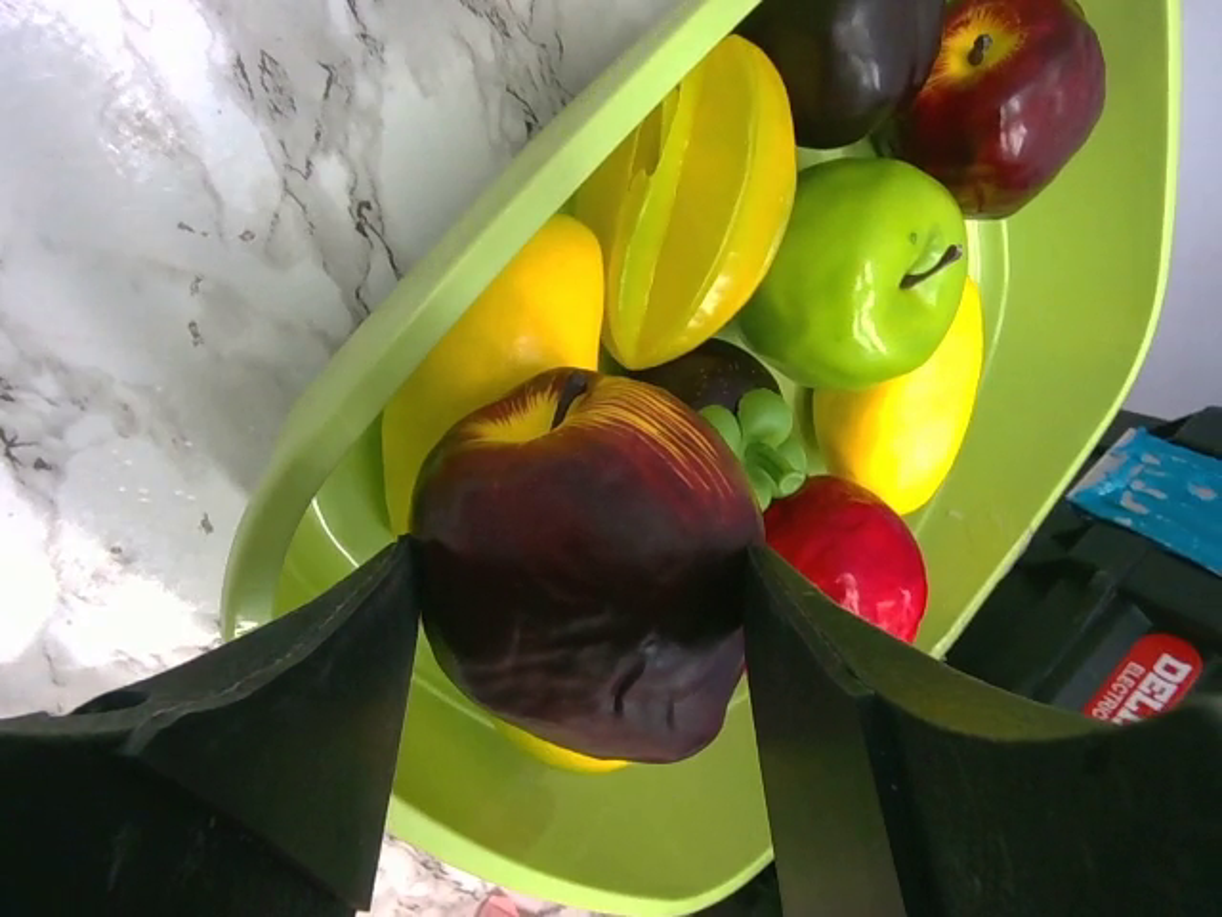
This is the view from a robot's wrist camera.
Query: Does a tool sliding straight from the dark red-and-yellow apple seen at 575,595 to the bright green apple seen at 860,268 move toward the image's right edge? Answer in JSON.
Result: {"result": "yes"}
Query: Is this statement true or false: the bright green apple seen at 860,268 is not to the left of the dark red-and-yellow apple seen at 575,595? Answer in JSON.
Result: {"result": "true"}
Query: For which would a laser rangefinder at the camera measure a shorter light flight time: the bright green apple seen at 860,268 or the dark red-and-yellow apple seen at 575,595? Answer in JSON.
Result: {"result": "the dark red-and-yellow apple"}
